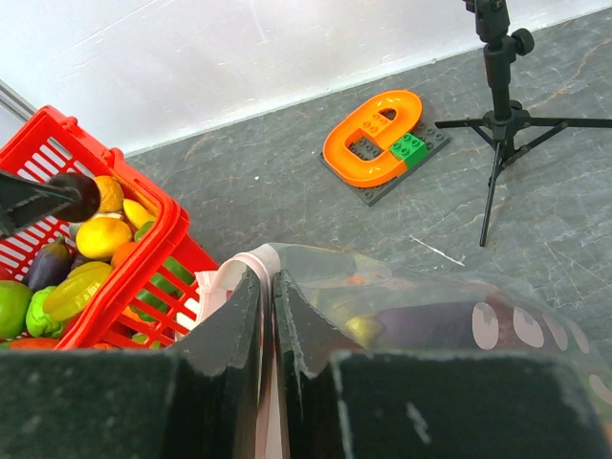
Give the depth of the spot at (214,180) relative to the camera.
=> The scene depth at the spot at (214,180) is 697 mm.
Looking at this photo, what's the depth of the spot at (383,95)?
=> From the viewpoint of this photo, the spot at (383,95) is 576 mm away.
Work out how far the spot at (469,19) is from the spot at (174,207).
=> The estimated distance from the spot at (174,207) to the spot at (469,19) is 507 mm.
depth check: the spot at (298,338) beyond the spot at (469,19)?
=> no
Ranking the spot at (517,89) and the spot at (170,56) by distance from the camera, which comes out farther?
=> Between the spot at (517,89) and the spot at (170,56), the greater distance from the camera belongs to the spot at (170,56).
